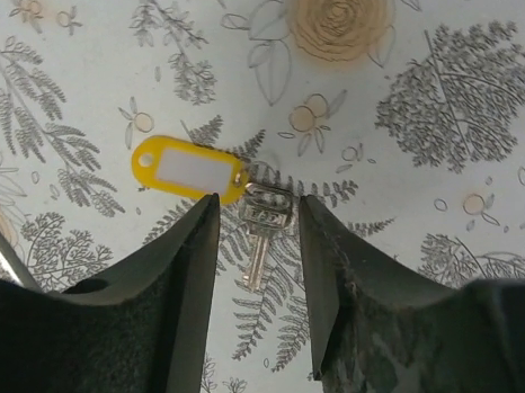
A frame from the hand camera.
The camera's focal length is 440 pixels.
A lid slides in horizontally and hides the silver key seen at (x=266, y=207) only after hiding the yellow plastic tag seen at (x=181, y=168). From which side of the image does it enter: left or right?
left
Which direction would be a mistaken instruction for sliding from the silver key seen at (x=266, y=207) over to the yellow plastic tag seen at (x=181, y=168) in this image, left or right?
right
